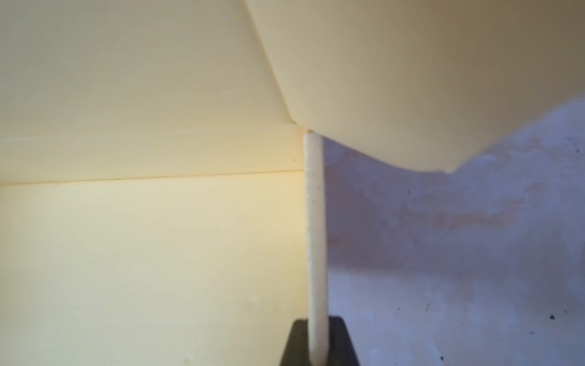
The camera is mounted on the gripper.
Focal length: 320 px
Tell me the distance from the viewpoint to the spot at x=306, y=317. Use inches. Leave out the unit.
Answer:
6
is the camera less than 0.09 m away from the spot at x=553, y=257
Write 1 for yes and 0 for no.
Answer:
0
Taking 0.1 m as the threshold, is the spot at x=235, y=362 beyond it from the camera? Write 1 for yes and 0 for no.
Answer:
1
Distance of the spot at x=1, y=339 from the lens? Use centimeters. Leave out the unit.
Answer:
16
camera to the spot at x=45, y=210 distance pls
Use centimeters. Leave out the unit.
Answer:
17
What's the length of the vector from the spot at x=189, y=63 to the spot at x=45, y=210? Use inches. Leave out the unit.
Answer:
6
